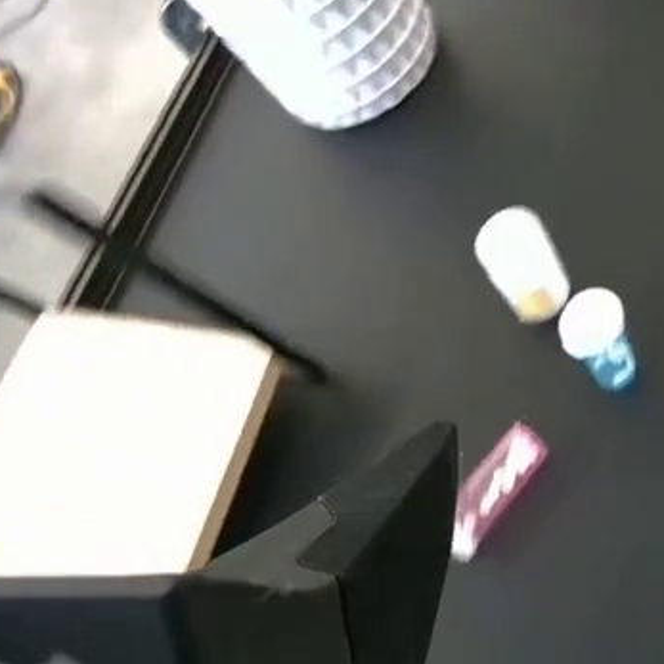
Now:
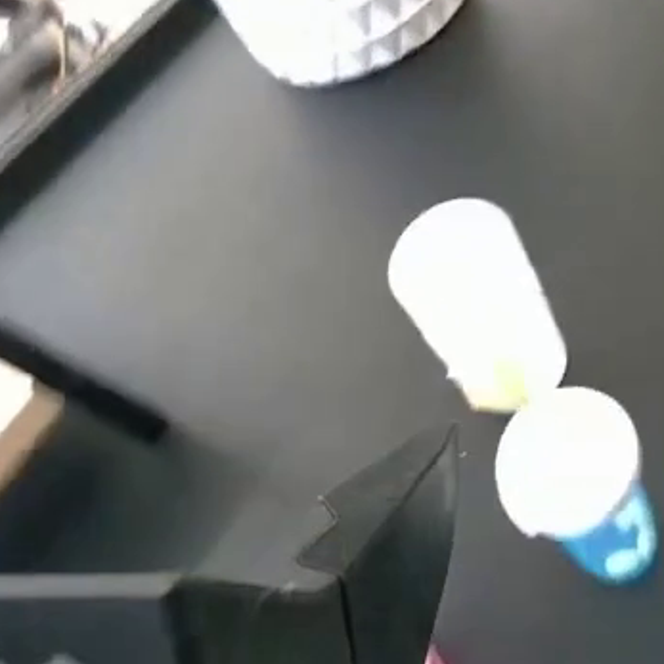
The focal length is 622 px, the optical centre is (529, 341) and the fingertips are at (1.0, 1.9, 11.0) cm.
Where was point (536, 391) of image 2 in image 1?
[558, 302]
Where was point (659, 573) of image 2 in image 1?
[642, 387]
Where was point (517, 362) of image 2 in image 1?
[543, 290]
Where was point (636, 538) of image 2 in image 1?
[628, 366]
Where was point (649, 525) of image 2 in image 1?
[631, 355]
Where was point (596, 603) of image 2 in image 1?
[609, 408]
